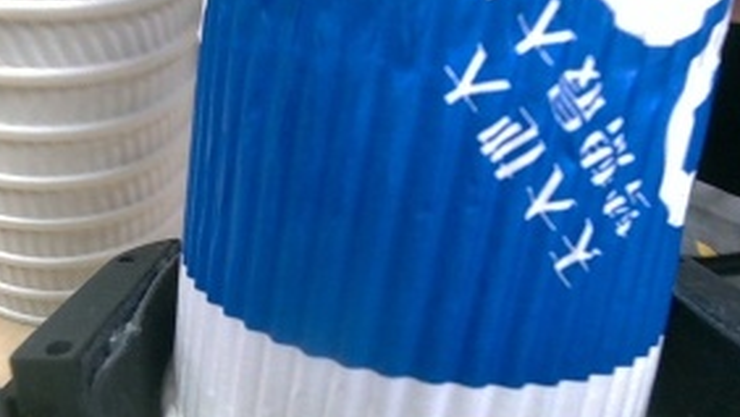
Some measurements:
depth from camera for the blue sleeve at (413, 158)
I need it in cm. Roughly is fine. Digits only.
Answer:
5
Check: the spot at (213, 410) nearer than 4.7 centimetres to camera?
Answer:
No
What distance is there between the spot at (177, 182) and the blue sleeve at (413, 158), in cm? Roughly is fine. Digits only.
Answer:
13
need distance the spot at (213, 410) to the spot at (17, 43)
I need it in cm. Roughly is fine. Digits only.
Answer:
9
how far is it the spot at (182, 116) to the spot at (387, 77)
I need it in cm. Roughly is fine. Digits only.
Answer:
12
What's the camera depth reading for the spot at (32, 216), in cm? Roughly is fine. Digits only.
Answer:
14
